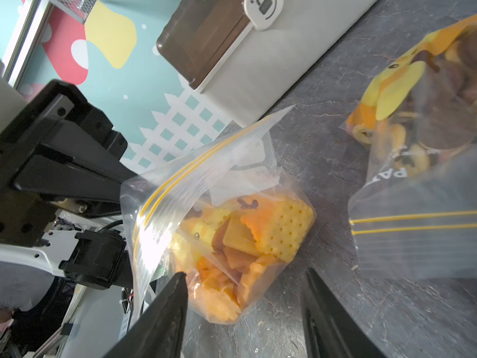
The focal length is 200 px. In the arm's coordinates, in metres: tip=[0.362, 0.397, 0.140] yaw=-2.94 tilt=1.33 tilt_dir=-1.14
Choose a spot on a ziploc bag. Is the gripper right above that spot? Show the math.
Ziploc bag: pixel (419, 182)
Where the gripper would land: (347, 328)
Offset right in the picture ≈ 0.087 m
Offset up in the picture ≈ 0.045 m
Picture right, in the arm's axes = (cos(yaw), sin(yaw)) = (cos(-2.94), sin(-2.94)) = (-0.980, -0.200)
Picture up, in the arm's axes = (-sin(yaw), cos(yaw)) = (0.200, -0.980)
Move = offset right · picture right + offset up · picture up = 0.087 · (-0.980, -0.200) + 0.045 · (0.200, -0.980) = (-0.076, -0.061) m
Goal = tip + move = (0.362, 0.397) + (-0.076, -0.061) = (0.286, 0.336) m
Length of the move = √((-0.076)² + (-0.061)²) = 0.097 m
Lined up (within 0.02 m)? 0.097 ≥ 0.02, so no
